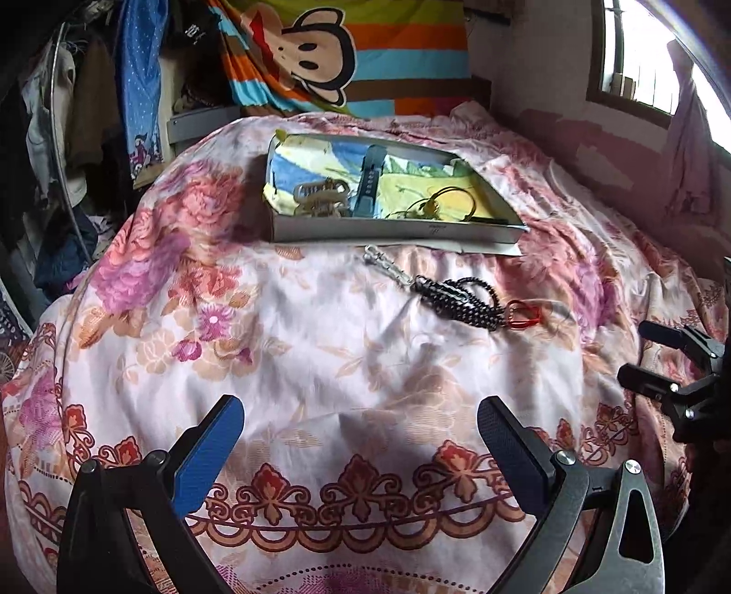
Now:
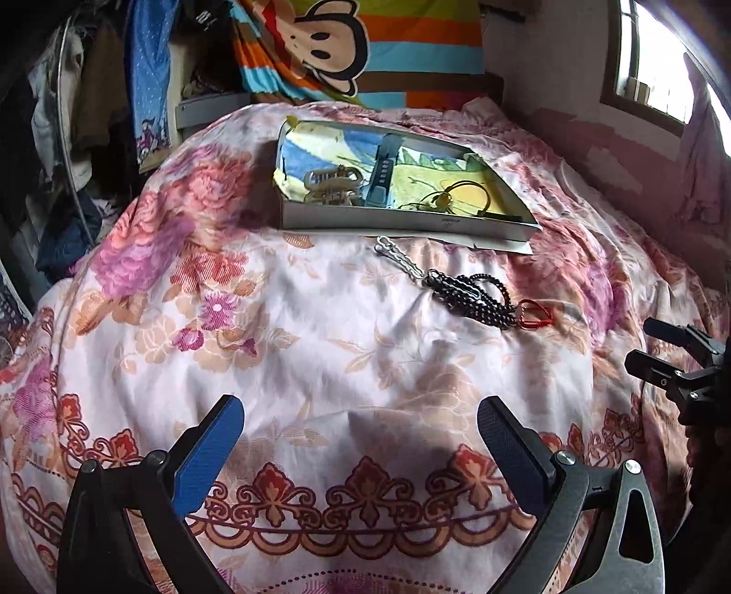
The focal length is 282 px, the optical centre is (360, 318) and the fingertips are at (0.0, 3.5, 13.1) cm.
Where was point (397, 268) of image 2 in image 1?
[385, 276]
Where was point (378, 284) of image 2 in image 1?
[366, 292]
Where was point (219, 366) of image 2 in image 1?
[216, 375]
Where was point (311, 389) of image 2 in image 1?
[304, 394]
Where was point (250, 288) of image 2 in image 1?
[244, 300]
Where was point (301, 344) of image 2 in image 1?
[294, 351]
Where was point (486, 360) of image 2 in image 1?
[472, 360]
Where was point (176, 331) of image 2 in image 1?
[175, 343]
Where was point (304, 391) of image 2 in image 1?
[298, 396]
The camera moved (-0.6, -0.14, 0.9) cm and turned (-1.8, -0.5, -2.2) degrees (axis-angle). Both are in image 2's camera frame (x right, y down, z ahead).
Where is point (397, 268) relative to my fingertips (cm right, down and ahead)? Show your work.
In image 1: (385, 276)
Lens distortion: small
Corrected for the turn = (385, 276) rotated by (1.8, 0.5, 2.2) degrees = (389, 268)
Shift in x = 389 - 397 = -8 px, too small to triangulate
Depth by eye ≈ 25.4 cm
Right of the camera = (x - centre x) × depth / focal length = (397 - 360) × 25.4 / 282 = 3.3 cm
Down from the camera = (y - centre y) × depth / focal length = (268 - 318) × 25.4 / 282 = -4.5 cm
Offset = (right, down, depth) - fingertips = (3.3, -4.5, 25.4) - (0.0, 3.5, 13.1) = (3.3, -8.0, 12.3) cm
Would the fingertips close on that exact spot? no
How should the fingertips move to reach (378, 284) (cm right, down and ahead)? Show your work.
In image 1: (366, 292)
Lens distortion: small
Corrected for the turn = (366, 292) rotated by (1.8, 0.5, 2.2) degrees = (370, 283)
Shift in x = 370 - 378 = -8 px, too small to triangulate
Depth by eye ≈ 23.6 cm
Right of the camera = (x - centre x) × depth / focal length = (378 - 360) × 23.6 / 282 = 1.5 cm
Down from the camera = (y - centre y) × depth / focal length = (284 - 318) × 23.6 / 282 = -2.8 cm
Offset = (right, down, depth) - fingertips = (1.5, -2.8, 23.6) - (0.0, 3.5, 13.1) = (1.5, -6.3, 10.5) cm
Would the fingertips close on that exact spot? no
